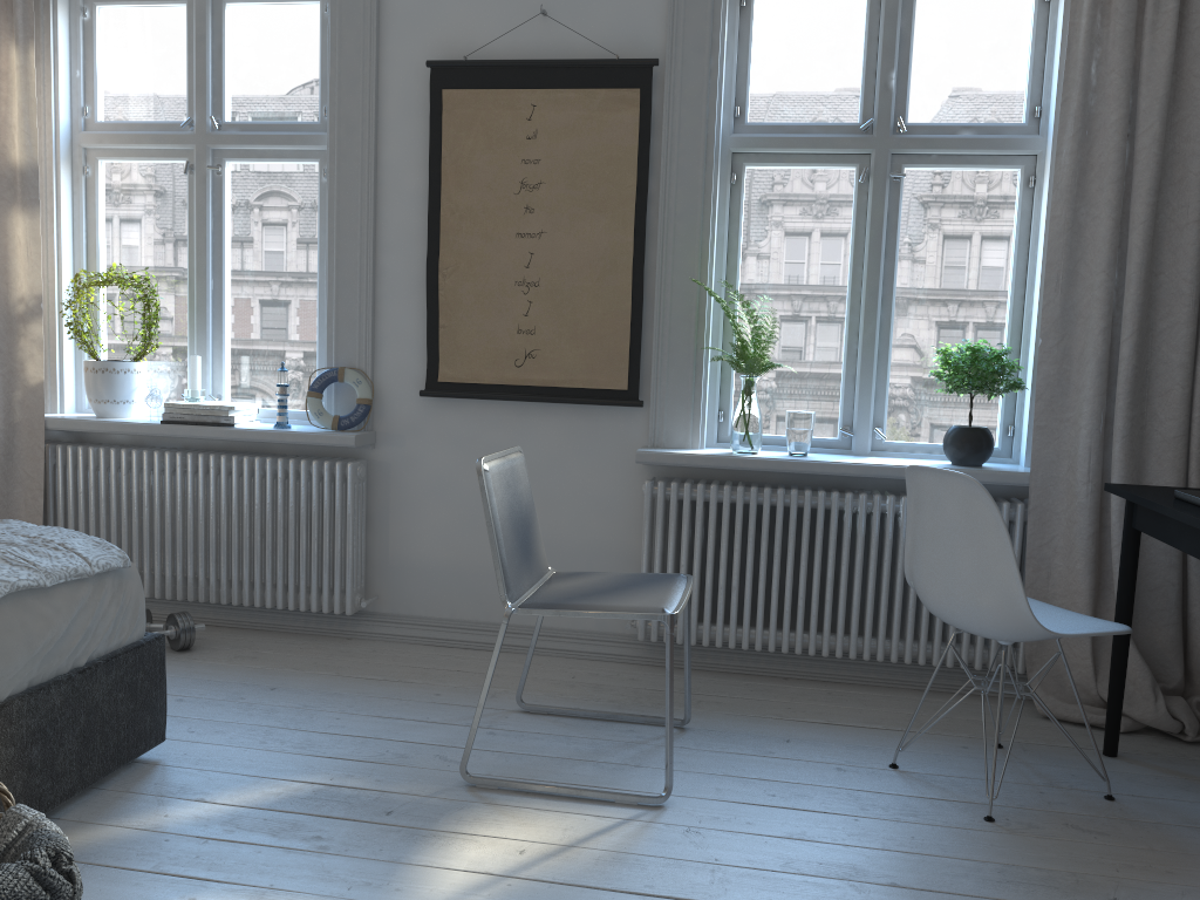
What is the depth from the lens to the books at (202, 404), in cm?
376.2
